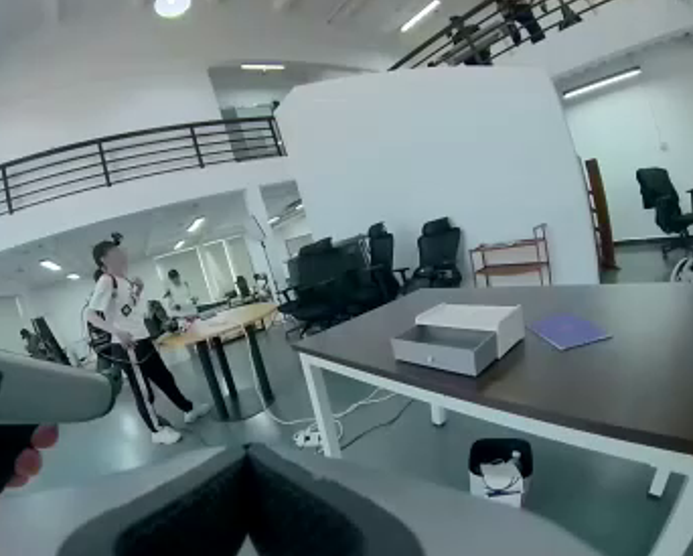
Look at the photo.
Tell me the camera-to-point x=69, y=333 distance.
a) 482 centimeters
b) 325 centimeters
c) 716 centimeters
a
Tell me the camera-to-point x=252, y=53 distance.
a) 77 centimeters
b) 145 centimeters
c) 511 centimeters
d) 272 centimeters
c
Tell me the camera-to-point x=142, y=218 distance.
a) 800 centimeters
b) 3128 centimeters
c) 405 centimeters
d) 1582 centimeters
c
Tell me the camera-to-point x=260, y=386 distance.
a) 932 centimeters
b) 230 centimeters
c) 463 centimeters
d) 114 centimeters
b
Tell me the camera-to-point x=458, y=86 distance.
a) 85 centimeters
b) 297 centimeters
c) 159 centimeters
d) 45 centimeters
b
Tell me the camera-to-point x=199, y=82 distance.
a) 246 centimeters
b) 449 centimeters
b
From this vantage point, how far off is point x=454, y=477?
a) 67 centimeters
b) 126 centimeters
b
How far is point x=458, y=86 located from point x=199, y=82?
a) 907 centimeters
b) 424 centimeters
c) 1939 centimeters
b
